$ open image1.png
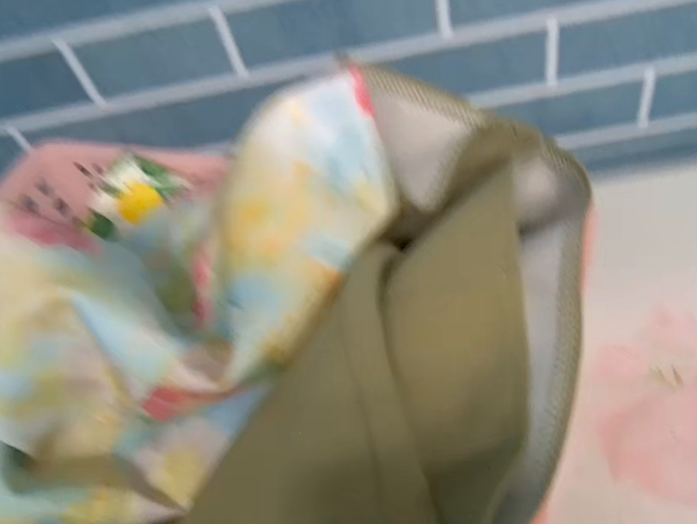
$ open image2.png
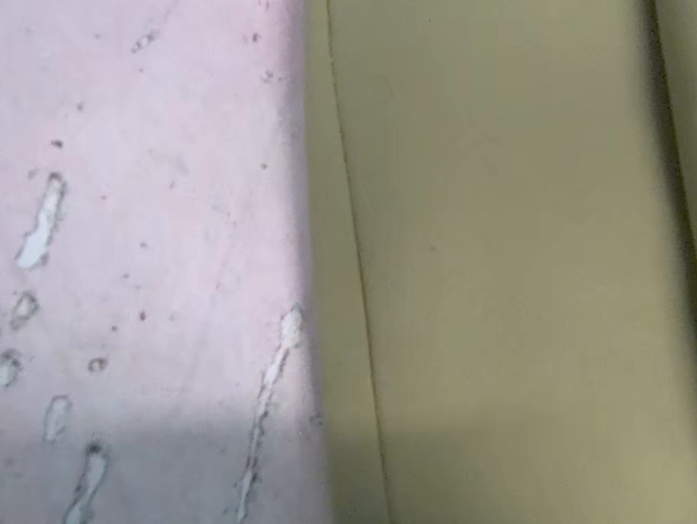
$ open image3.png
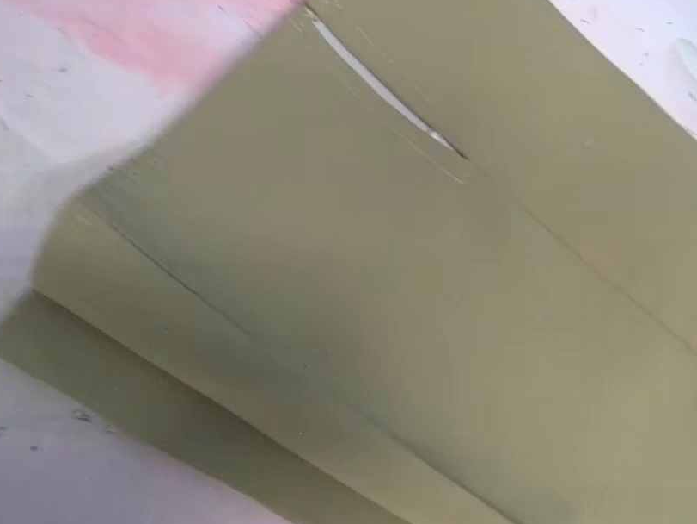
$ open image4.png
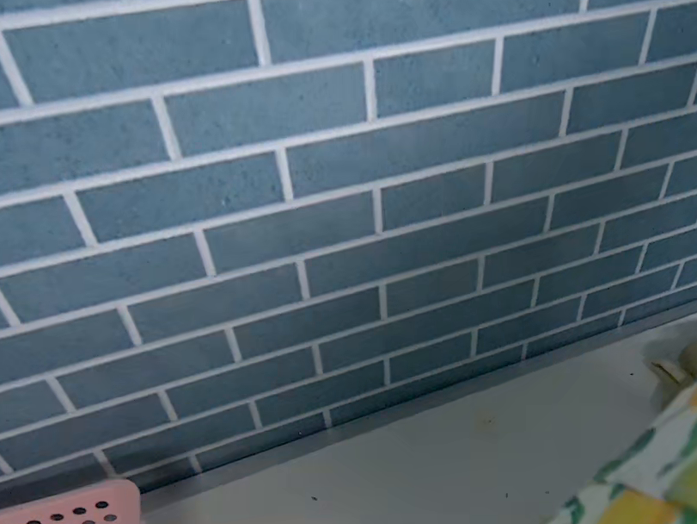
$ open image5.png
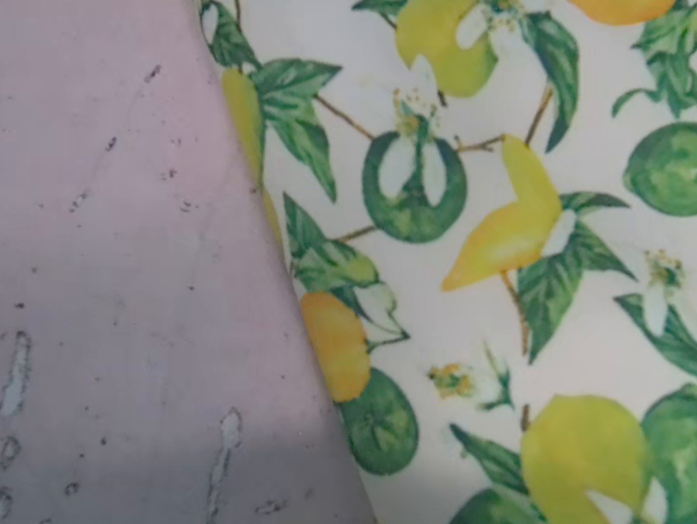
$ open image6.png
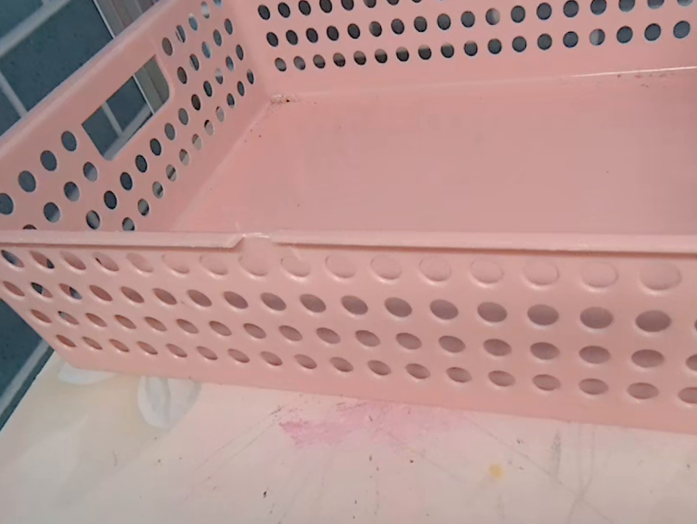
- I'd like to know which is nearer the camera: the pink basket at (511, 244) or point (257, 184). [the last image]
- the pink basket at (511, 244)
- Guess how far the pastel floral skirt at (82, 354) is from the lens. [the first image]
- 228 mm
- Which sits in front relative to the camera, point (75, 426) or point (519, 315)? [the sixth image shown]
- point (519, 315)
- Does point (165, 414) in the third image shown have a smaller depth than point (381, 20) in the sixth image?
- yep
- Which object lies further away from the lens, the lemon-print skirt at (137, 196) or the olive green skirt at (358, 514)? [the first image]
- the lemon-print skirt
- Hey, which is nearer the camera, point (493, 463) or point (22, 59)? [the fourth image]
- point (22, 59)
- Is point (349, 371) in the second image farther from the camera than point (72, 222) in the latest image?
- nope
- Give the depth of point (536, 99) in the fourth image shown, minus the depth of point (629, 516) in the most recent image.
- 272 mm
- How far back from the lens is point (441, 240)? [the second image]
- 110 mm
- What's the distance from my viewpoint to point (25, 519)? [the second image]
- 96 mm
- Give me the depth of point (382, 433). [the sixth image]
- 209 mm
